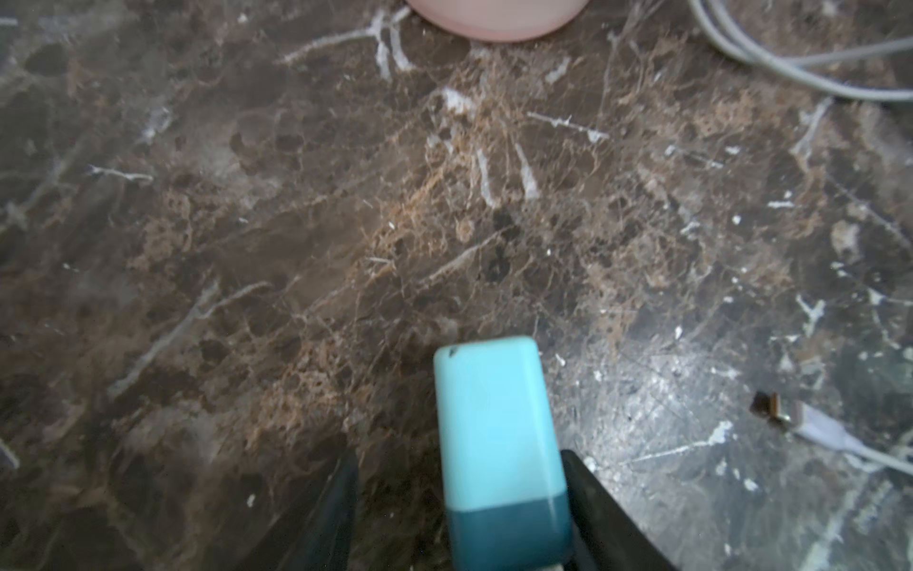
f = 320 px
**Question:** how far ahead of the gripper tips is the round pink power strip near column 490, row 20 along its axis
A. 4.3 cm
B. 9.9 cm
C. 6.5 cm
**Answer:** B

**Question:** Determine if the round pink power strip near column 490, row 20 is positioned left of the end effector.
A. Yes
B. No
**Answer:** B

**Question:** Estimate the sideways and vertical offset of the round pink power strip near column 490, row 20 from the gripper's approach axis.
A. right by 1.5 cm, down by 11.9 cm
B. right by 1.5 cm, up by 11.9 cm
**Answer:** B

